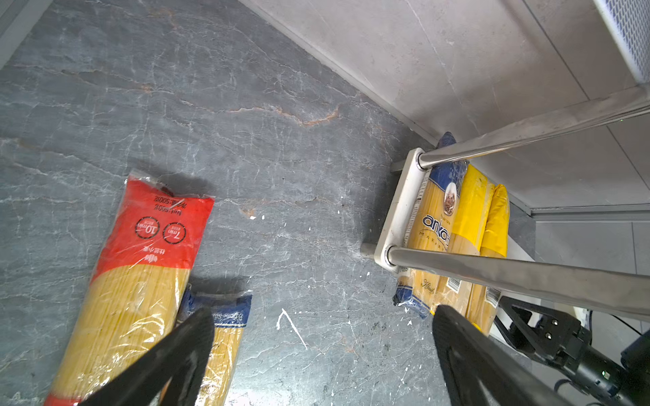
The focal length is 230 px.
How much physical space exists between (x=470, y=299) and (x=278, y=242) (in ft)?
1.057

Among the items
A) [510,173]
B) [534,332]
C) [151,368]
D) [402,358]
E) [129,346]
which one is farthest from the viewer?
[510,173]

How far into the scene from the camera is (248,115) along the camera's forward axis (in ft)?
1.059

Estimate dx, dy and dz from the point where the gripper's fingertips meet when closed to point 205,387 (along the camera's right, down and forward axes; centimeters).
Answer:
(-12.3, 13.9, 14.3)

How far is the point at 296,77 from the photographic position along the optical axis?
0.365m

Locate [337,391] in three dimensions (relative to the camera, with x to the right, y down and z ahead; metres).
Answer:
(0.019, 0.280, 0.343)

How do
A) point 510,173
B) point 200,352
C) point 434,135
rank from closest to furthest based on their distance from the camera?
point 200,352 → point 434,135 → point 510,173

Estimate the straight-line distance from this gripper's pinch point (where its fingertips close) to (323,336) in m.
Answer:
0.290

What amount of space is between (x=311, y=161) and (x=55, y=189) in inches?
11.23

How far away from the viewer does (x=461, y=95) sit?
0.417 m

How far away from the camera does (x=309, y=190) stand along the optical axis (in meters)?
0.355

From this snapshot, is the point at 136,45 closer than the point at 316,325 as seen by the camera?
Yes

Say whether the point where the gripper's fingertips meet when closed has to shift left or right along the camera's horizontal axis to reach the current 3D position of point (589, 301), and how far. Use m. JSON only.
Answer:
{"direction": "right", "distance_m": 0.186}

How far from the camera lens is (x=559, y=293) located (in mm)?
172

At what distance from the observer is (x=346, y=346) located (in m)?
0.358

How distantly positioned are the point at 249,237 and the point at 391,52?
352 millimetres

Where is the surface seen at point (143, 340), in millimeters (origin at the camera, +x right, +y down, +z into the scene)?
(-175, 133, 220)

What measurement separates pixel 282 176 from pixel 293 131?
6.9 cm

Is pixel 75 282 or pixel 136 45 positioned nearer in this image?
pixel 75 282

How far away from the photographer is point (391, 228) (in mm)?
343

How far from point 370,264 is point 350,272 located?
0.043 meters

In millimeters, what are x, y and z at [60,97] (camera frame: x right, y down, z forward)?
(-272, -91, 234)

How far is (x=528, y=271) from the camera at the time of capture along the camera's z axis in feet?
0.636

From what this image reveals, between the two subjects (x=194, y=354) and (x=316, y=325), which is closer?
(x=194, y=354)

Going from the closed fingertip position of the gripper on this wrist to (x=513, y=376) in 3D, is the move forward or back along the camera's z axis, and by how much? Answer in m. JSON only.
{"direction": "back", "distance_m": 0.036}

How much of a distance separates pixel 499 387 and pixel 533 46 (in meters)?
0.419

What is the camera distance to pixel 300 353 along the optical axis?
0.322 metres
